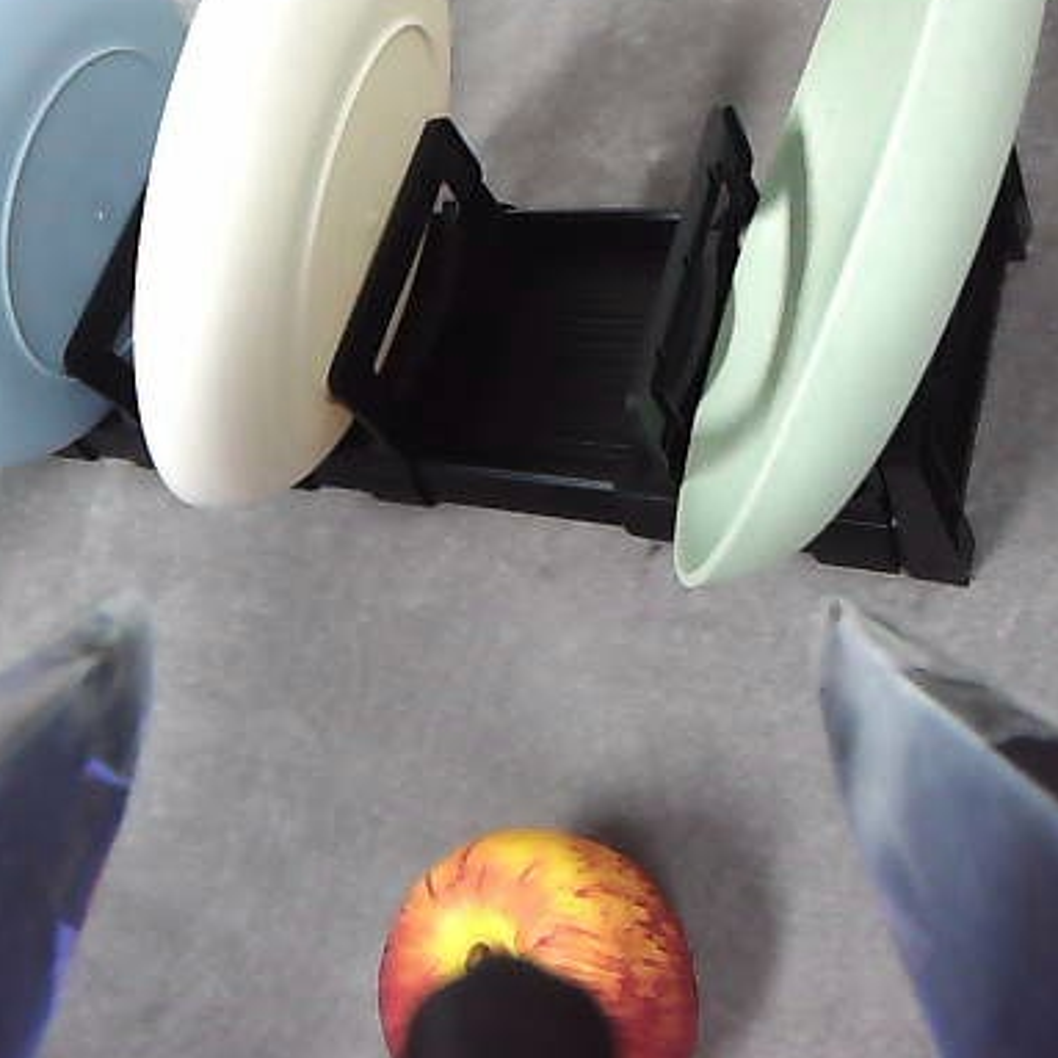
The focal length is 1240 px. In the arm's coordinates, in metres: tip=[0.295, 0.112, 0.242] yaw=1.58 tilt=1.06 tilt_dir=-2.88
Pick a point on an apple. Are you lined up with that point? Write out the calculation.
Apple: at (537, 943)
Spot straight below the gripper: (860, 1015)
Error right in the image ≈ -0.059 m
Error up in the image ≈ 0.009 m
Image right, in the arm's axes = (cos(yaw), sin(yaw)) = (cos(1.58), sin(1.58)) = (-0.009, 1.000)
Image up, in the arm's axes = (-sin(yaw), cos(yaw)) = (-1.000, -0.009)
Move = error right · image right + error up · image up = -0.059 · (-0.009, 1.000) + 0.009 · (-1.000, -0.009) = (-0.008, -0.059) m
Target = tip + move = (0.295, 0.112) + (-0.008, -0.059) = (0.287, 0.053) m
Length of the move = √((-0.008)² + (-0.059)²) = 0.060 m
Lined up (within 0.02 m)? 0.060 ≥ 0.02, so no
